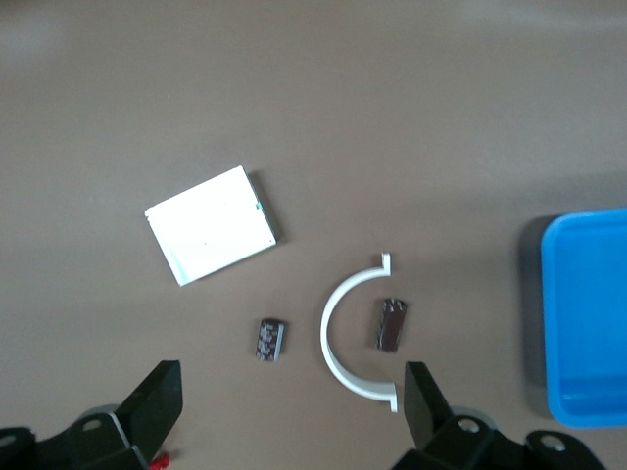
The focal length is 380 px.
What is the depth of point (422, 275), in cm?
48.1
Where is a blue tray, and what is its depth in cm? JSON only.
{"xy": [584, 245], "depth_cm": 46.6}
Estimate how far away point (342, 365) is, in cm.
49.7
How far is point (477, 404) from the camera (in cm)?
49.5
